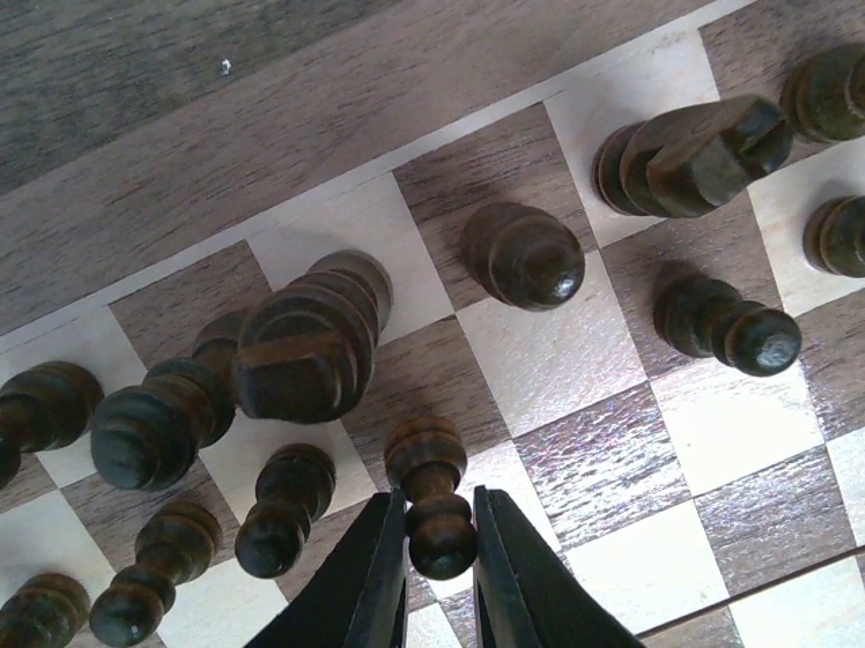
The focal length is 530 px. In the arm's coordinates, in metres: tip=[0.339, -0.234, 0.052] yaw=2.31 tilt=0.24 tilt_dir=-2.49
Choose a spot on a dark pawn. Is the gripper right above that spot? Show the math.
Dark pawn: pixel (427, 456)
Going straight down, the gripper lands at: (441, 521)
Gap right in the picture ~ -0.002 m
Gap up in the picture ~ 0.011 m
Picture right, in the arm's axes = (cos(yaw), sin(yaw)) = (cos(2.31), sin(2.31)) = (-0.674, 0.739)
Picture up, in the arm's axes = (-sin(yaw), cos(yaw)) = (-0.739, -0.674)
Move = gap right * picture right + gap up * picture up = -0.002 * (-0.674, 0.739) + 0.011 * (-0.739, -0.674) = (-0.007, -0.009) m
Target = tip + move = (0.339, -0.234) + (-0.007, -0.009) = (0.332, -0.243) m
Distance to move = sqrt((-0.007)**2 + (-0.009)**2) = 0.011 m
Lined up (within 0.02 m)? 0.011 < 0.02, so yes
